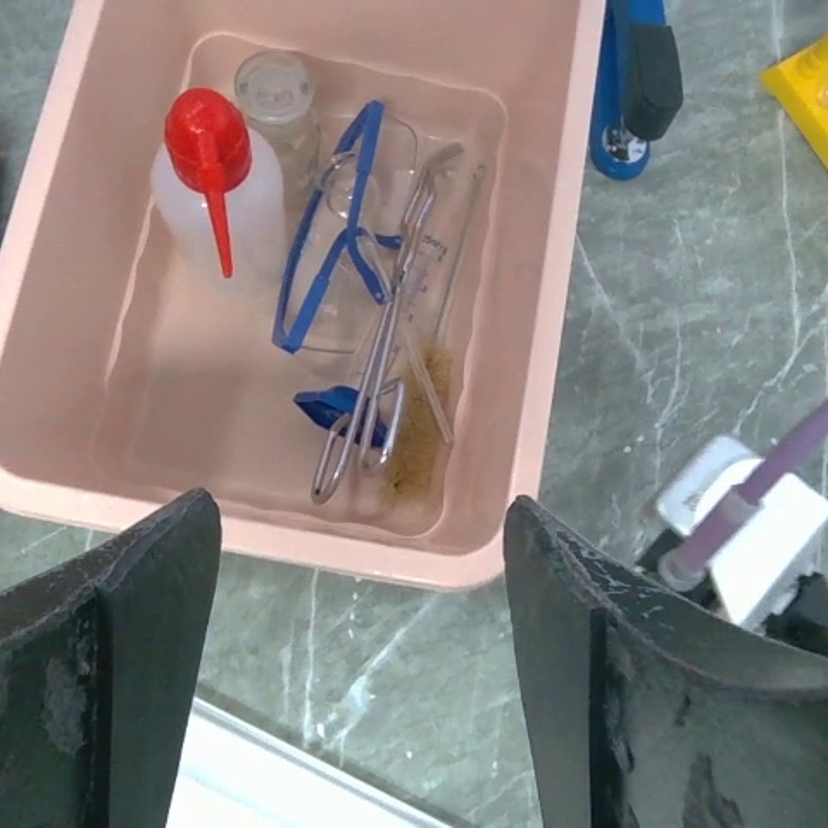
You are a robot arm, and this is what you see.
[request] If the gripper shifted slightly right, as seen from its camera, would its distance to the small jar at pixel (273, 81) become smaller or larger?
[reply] larger
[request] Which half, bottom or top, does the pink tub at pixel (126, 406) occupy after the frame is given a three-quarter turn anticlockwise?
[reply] top
